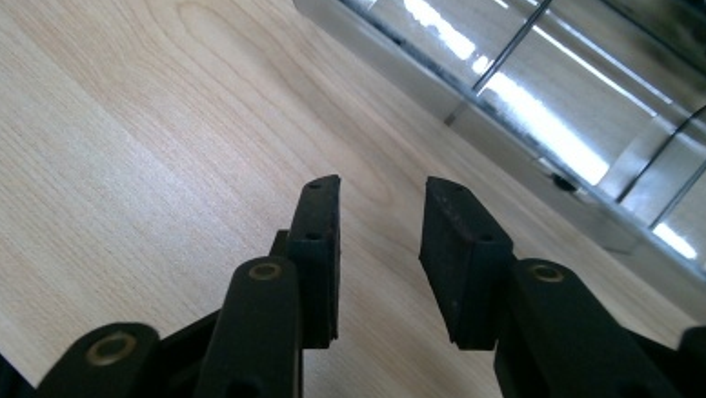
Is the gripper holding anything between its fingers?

No, it's empty

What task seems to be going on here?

Unclear; the gripper is open and empty

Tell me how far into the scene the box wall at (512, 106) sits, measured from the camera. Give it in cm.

13.2 centimeters

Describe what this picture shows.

An open black two-fingered gripper is over a light wood-grain surface, with part of a clear, shiny divided container at the upper right.

